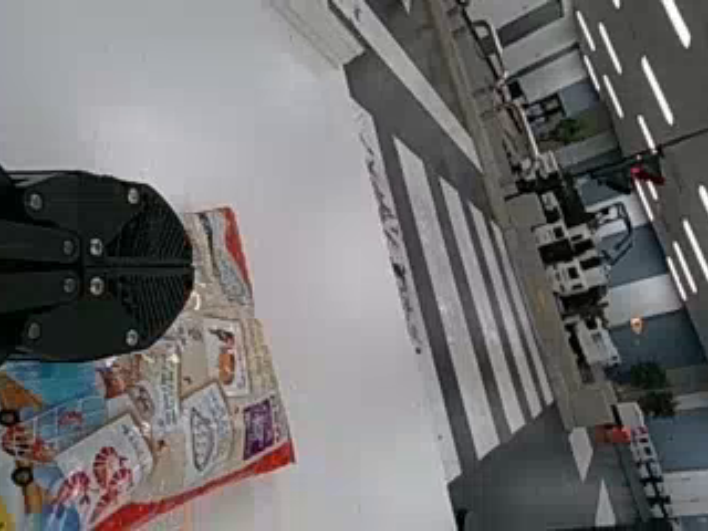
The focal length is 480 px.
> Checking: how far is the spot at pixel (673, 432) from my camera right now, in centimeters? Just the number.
1266.7
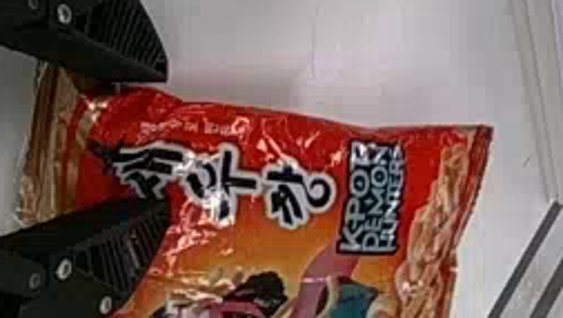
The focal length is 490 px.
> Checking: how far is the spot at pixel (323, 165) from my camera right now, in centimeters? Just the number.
21.0
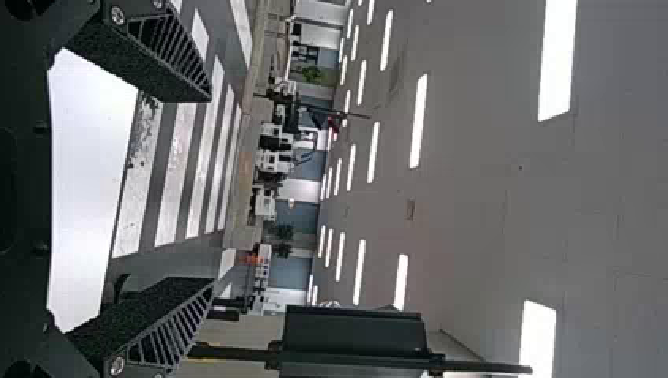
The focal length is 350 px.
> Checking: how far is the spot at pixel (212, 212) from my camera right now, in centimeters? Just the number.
526.9
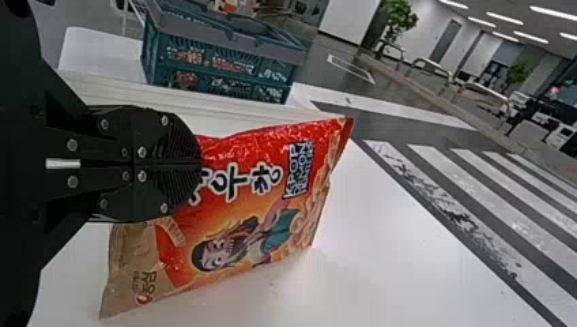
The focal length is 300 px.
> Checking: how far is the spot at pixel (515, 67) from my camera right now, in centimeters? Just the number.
1170.2
